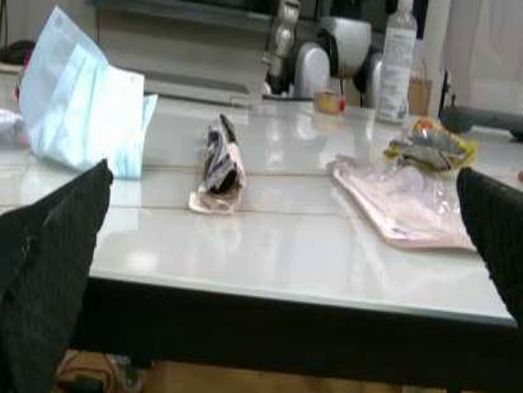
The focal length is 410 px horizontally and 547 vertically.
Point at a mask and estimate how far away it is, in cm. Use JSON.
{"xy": [85, 107], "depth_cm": 35.2}
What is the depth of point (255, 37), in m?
2.611
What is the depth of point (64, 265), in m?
0.094
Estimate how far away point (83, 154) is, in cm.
33.6
